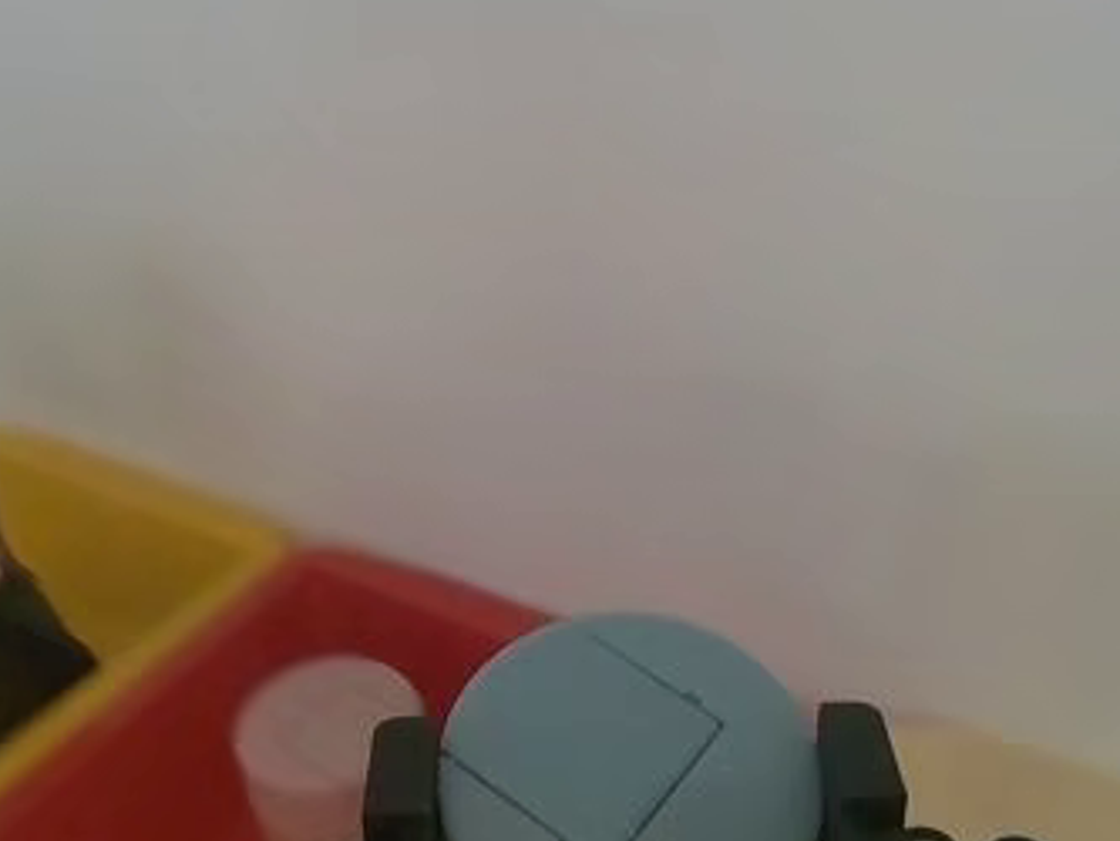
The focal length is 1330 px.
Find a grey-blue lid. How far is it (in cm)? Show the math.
Position in the image: (613, 809)
Edge pixels: (442, 820), (818, 820)
Size in the image = 818 − 442 = 376 px
Actual size ≈ 4.6 cm
Distance from the camera = focal length × actual size / size in the image = 1330 × 4.6 / 376 = 16.3 cm
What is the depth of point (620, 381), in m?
0.35
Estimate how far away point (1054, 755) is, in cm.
33.5
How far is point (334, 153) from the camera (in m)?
0.36
